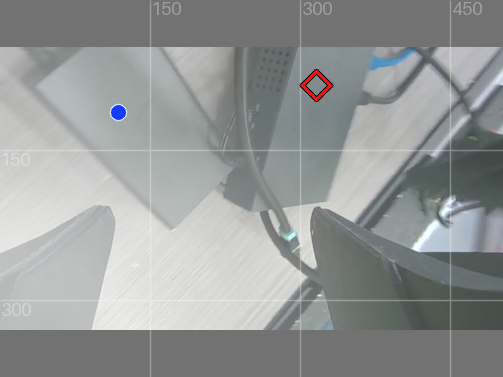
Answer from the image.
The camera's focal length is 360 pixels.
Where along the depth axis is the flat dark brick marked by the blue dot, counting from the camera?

0.164 m

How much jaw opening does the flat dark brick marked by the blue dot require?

0.054 m

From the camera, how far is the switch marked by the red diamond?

0.233 m

